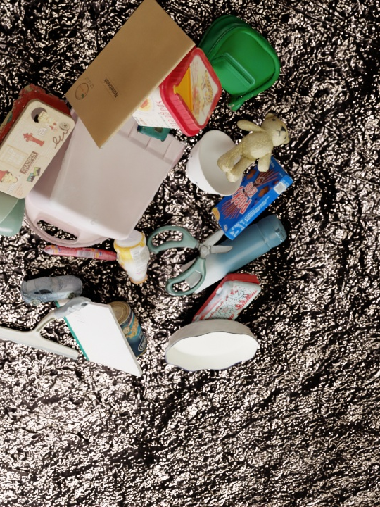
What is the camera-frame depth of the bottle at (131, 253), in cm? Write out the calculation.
Edges: (131, 231), (145, 280)
Real span across the line of sight ≈ 10.0 cm
Span in the image = √((145 - 131)² + (280 - 231)²) = 51 px
Focal length ≈ 650 px
Depth = focal length × real span / span in the image = 650 × 10.0 / 51 = 127.5 cm
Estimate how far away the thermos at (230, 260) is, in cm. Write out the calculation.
Edges: (184, 286), (283, 226)
Real span across the line of sight ≈ 23.3 cm
Span in the image = √((283 - 184)² + (286 - 226)²) = 116 px
Depth = focal length × real span / span in the image = 650 × 23.3 / 116 = 130.6 cm
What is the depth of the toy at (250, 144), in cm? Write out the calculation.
Edges: (275, 114), (227, 179)
Real span across the line of sight ≈ 14.3 cm
Span in the image = √((275 - 227)² + (179 - 114)²) = 81 px
Depth = focal length × real span / span in the image = 650 × 14.3 / 81 = 114.8 cm
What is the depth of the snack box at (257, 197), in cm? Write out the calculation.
Edges: (219, 225), (281, 167)
Real span across the line of sight ≈ 16.1 cm
Span in the image = √((281 - 219)² + (225 - 167)²) = 85 px
Depth = focal length × real span / span in the image = 650 × 16.1 / 85 = 123.1 cm
